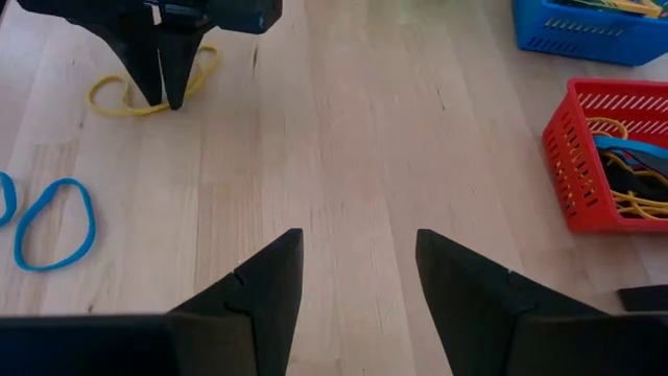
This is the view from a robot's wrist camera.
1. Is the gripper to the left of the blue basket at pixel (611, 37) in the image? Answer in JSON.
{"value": true}
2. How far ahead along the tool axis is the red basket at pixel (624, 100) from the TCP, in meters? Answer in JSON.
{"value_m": 0.174}
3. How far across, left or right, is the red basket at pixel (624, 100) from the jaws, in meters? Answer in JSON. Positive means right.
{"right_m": 0.218}
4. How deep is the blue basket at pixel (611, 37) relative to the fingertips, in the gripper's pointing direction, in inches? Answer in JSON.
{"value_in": 9.3}
